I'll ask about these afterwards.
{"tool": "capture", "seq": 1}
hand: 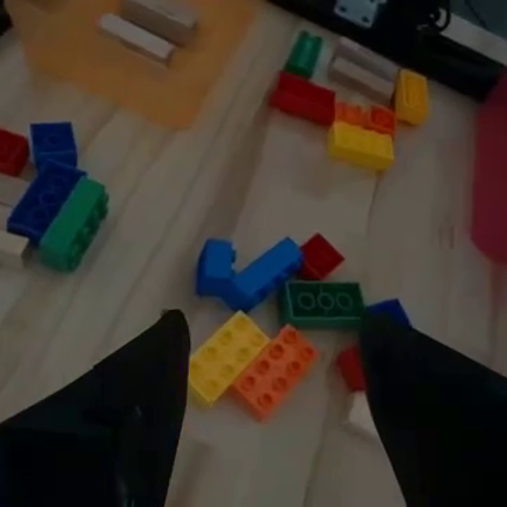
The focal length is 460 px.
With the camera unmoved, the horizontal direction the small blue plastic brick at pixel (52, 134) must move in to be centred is right.
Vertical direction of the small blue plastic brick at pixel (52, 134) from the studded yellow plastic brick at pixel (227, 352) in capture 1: up
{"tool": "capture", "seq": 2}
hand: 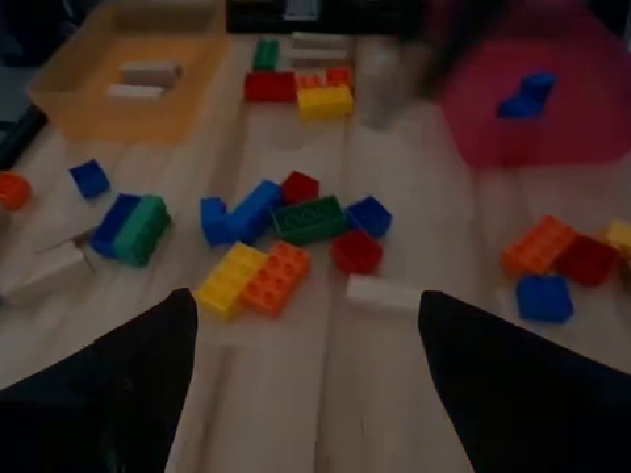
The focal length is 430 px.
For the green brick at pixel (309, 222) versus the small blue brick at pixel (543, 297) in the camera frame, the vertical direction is up.
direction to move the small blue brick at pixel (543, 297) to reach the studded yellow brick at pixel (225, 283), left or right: left
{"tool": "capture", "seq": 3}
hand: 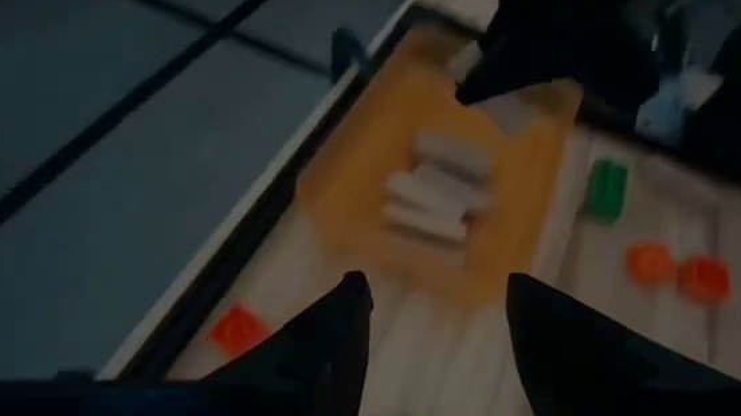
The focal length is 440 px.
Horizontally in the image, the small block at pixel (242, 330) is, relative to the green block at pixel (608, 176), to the left.
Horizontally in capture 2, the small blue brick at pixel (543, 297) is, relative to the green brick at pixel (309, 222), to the right.
